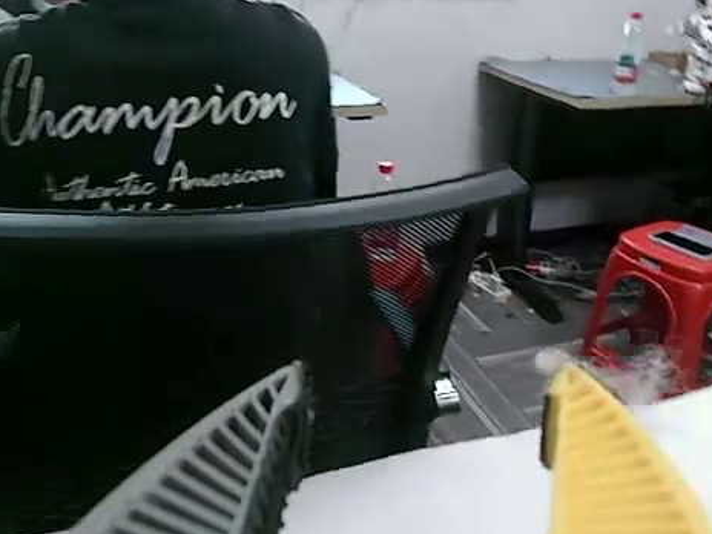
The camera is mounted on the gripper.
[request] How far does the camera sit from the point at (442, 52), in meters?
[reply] approximately 2.117 meters
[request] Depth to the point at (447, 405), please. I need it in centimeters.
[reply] approximately 77.6 centimeters
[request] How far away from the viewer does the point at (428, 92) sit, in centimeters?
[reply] approximately 215.5 centimeters
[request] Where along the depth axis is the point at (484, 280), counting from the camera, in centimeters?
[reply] approximately 224.8 centimeters
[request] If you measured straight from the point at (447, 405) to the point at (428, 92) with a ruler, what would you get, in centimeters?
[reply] approximately 155.2 centimeters
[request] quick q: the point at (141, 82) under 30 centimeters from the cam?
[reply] nope
